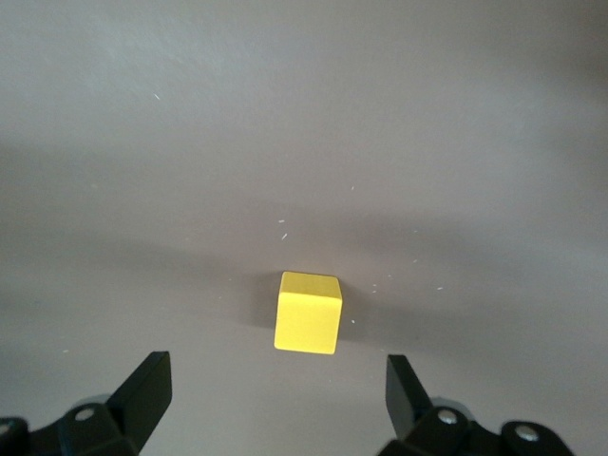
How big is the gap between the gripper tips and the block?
Approx. 13.0cm.
